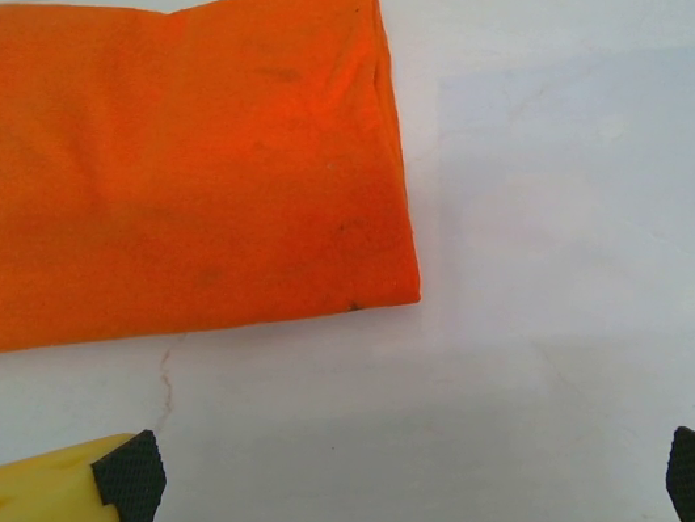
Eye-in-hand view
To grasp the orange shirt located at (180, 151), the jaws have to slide left.
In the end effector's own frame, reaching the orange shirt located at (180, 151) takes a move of 9.7 cm to the left, 2.2 cm up and 14.8 cm forward.
